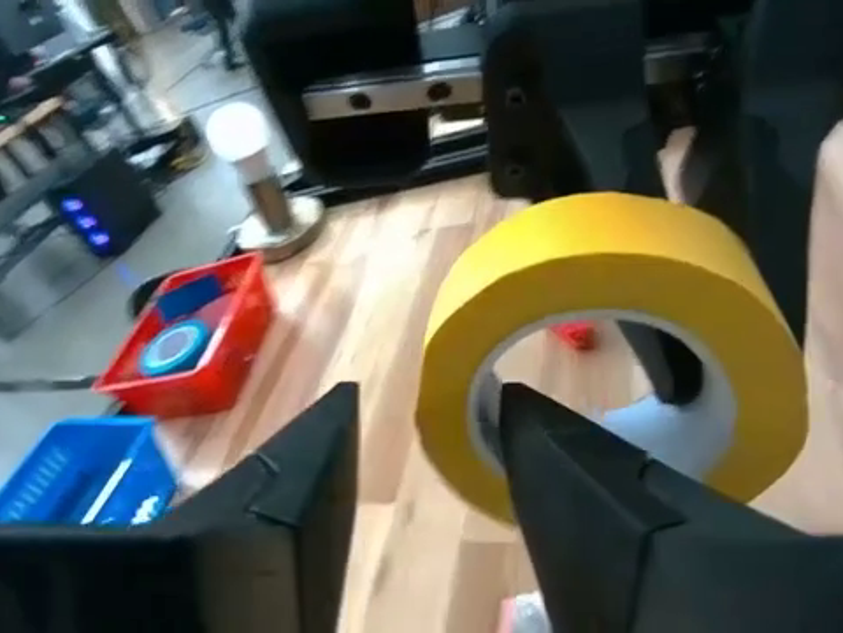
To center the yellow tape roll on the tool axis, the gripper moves 2 cm right and 4 cm up.
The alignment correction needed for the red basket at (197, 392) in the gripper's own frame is 15 cm left and 15 cm down.
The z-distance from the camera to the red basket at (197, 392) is 44 cm.
